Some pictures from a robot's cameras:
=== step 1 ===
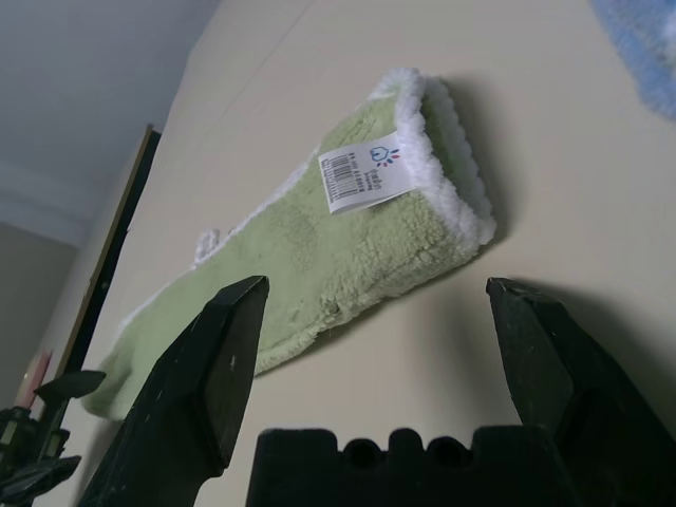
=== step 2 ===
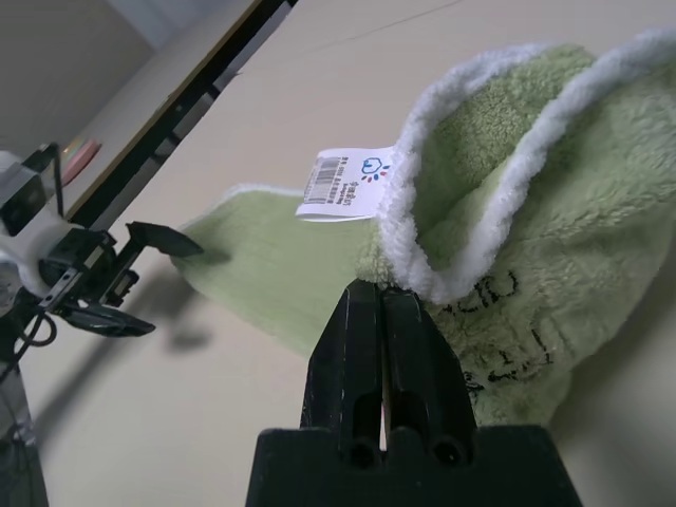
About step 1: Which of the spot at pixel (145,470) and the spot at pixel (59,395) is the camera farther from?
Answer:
The spot at pixel (59,395)
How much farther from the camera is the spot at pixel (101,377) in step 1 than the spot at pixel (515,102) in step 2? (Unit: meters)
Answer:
0.276 m
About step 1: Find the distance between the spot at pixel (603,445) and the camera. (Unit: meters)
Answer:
0.070 m
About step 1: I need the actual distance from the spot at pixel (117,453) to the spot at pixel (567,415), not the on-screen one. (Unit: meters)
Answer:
0.077 m
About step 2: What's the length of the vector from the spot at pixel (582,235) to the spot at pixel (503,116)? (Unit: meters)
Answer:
0.042 m
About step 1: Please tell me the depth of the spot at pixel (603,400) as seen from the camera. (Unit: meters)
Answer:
0.071 m
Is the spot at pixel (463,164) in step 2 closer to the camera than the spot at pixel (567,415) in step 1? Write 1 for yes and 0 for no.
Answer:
0
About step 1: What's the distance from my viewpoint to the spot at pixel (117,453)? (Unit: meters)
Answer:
0.065 m
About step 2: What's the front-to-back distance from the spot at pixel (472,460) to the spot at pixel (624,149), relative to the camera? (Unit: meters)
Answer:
0.051 m
